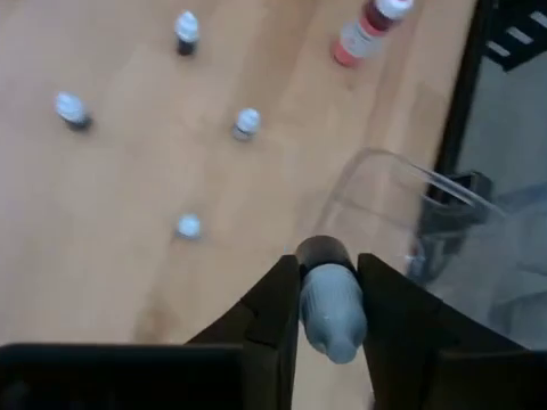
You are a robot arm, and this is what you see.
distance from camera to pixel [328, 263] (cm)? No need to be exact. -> 10 centimeters.
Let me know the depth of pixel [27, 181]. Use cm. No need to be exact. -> 29 centimeters.
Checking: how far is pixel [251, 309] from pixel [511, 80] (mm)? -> 1599 millimeters.
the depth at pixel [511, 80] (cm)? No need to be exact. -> 132 centimeters.
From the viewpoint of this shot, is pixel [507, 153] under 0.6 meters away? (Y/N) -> N.
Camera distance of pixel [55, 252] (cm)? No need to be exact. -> 29 centimeters.
